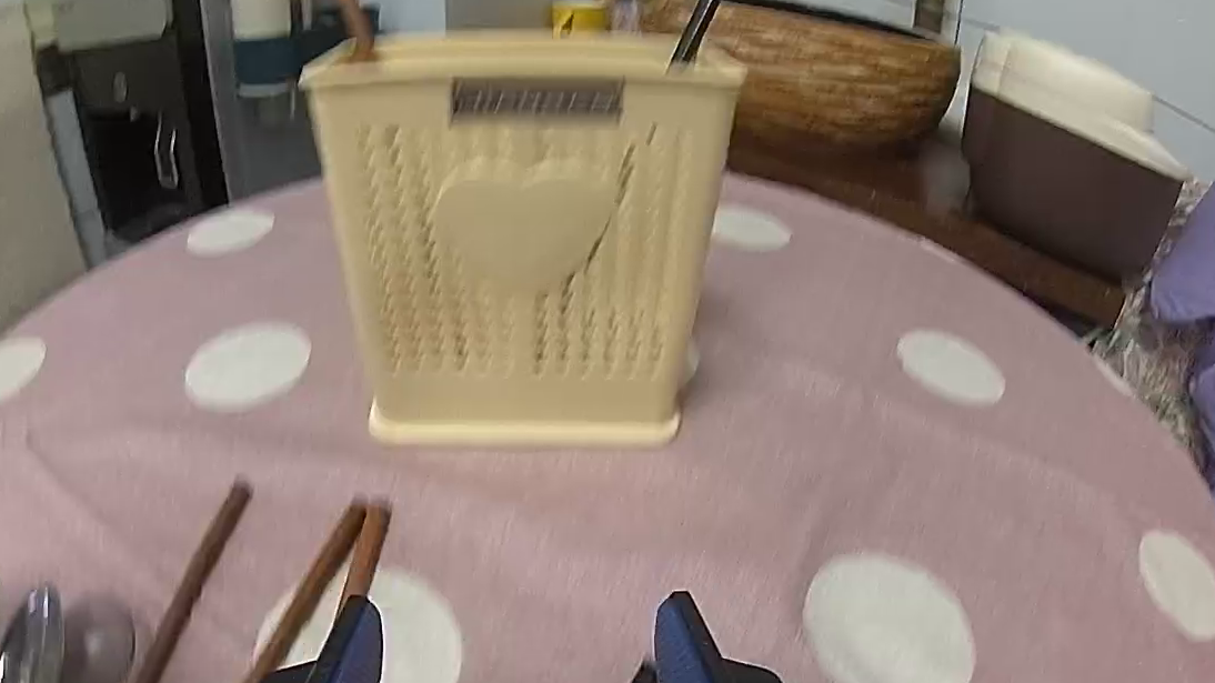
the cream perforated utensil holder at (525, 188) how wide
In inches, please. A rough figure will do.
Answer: 5 inches.
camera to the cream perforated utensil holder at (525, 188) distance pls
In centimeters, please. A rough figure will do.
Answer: 21 centimeters.
